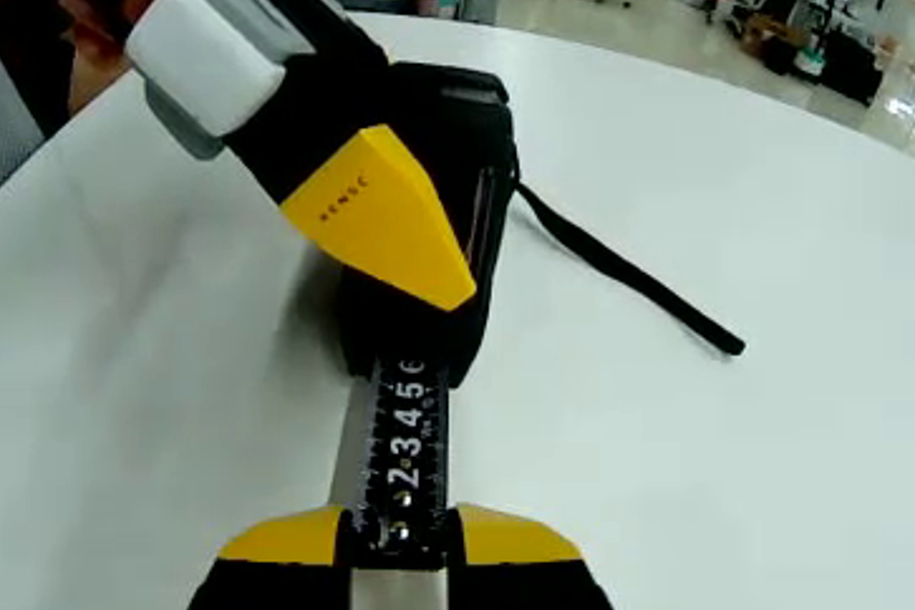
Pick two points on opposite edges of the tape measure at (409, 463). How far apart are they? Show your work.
Real span ≈ 2.0 cm
Edges: (366, 463), (447, 463)
Span in pixels = 447 - 366 = 81 px
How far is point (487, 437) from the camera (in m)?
0.17
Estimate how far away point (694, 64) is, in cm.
312.5
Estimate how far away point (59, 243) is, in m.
0.21
